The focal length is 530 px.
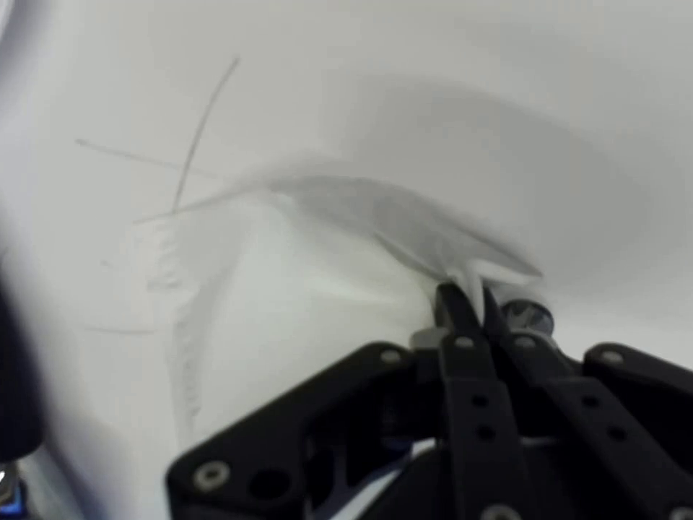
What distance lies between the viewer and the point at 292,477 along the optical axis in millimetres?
87

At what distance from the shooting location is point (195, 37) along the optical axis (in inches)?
7.09

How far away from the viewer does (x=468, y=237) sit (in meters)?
0.172

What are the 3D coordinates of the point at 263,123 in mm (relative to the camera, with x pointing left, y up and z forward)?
(28, 46, 180)

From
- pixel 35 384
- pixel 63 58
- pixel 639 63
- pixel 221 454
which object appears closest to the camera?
pixel 221 454

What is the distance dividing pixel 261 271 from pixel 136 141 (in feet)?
0.208

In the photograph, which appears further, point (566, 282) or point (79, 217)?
point (79, 217)

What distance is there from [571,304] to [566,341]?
1.2 cm

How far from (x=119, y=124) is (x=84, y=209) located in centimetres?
3.4

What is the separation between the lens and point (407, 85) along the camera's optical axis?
170 millimetres

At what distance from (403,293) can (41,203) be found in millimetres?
138

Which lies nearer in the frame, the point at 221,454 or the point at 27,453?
the point at 221,454

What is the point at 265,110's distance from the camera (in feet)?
0.588

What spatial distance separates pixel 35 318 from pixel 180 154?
3.50 inches

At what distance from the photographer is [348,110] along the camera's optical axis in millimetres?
174

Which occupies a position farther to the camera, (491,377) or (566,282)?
(566,282)

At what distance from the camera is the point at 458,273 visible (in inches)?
6.59

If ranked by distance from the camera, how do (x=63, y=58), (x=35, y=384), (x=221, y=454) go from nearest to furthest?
1. (x=221, y=454)
2. (x=63, y=58)
3. (x=35, y=384)

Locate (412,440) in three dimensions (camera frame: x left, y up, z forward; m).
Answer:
(-0.016, -0.043, 0.126)

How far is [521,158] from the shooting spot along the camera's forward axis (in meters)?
0.166

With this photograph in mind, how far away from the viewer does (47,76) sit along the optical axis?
0.634 feet

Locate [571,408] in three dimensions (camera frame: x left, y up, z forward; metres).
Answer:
(-0.041, -0.027, 0.094)
